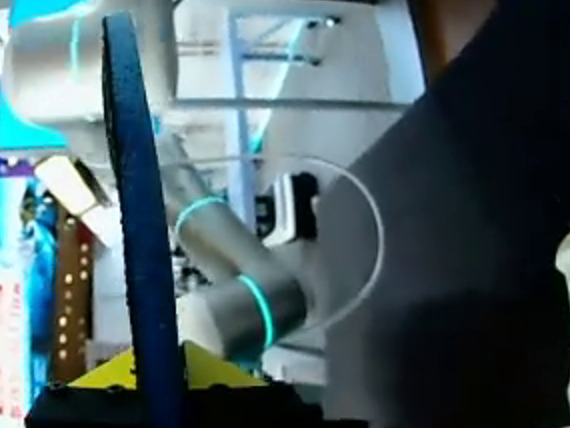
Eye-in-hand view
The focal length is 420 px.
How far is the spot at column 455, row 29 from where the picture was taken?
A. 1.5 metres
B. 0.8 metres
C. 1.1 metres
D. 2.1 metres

A

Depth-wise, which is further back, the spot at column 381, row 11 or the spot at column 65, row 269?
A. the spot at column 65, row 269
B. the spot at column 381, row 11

A

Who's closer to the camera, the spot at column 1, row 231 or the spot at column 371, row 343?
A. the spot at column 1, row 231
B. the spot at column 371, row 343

B

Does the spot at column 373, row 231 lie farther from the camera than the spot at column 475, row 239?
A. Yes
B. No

A

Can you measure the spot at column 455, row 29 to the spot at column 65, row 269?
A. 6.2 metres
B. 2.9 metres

A

